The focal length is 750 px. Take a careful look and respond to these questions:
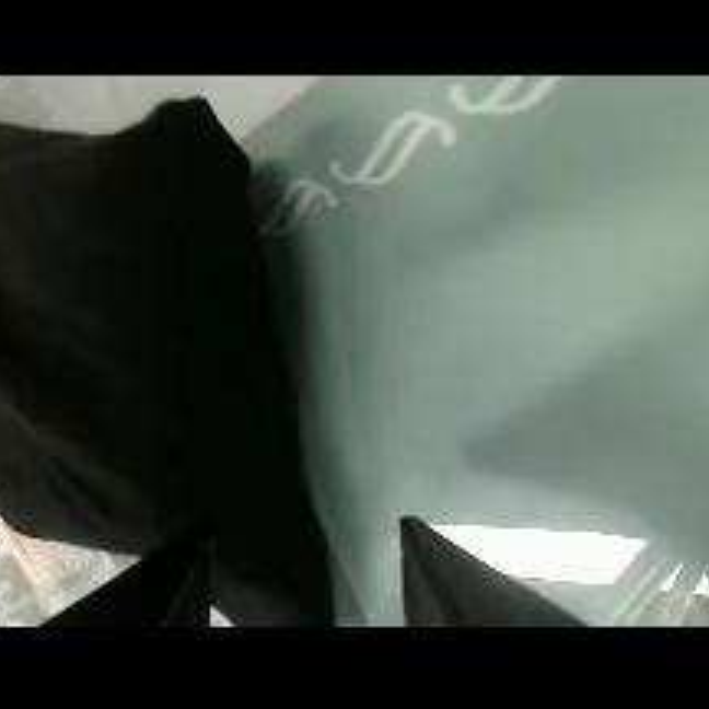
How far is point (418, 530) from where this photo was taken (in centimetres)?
18.3

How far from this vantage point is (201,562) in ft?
0.549

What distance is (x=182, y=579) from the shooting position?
0.495 feet

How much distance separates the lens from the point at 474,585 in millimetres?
148

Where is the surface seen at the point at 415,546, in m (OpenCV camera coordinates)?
(0.014, 0.045, 0.175)

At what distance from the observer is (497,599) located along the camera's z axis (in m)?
0.141

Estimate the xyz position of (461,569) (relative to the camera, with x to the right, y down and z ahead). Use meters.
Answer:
(0.022, 0.045, 0.157)

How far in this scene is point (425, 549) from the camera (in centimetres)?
17.0

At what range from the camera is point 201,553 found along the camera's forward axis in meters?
0.167

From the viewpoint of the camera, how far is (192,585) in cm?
15.7

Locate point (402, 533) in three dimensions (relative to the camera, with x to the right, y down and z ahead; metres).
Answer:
(0.012, 0.045, 0.189)

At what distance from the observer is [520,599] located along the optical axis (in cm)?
14.2
